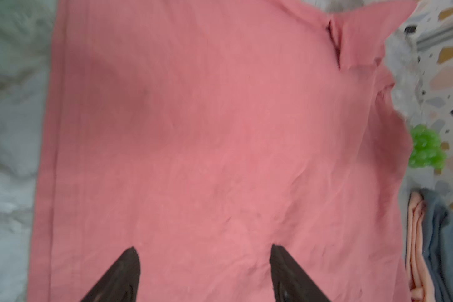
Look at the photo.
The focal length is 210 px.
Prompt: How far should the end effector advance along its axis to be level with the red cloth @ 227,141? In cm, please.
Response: 16.4 centimetres.

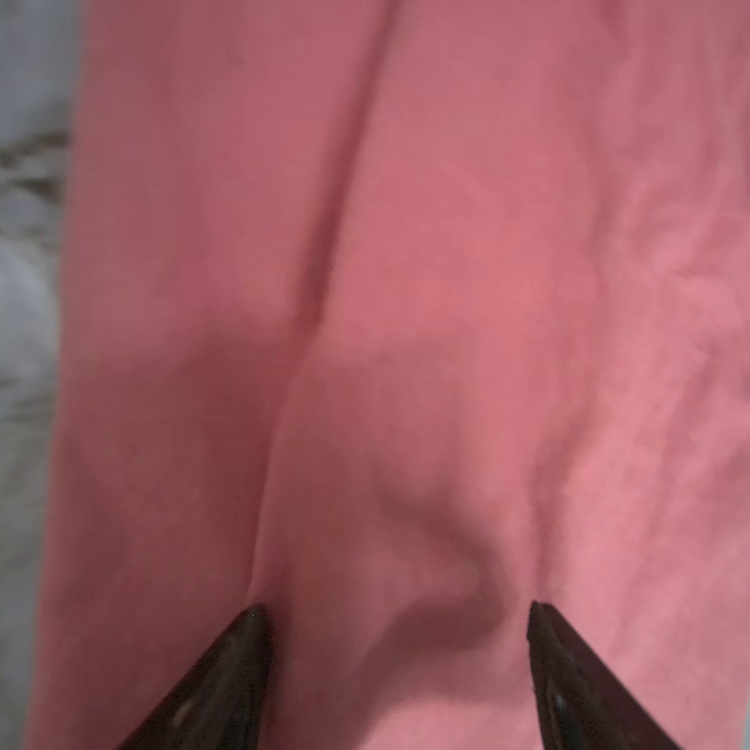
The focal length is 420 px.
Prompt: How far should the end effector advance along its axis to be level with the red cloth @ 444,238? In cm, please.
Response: 4.3 centimetres.

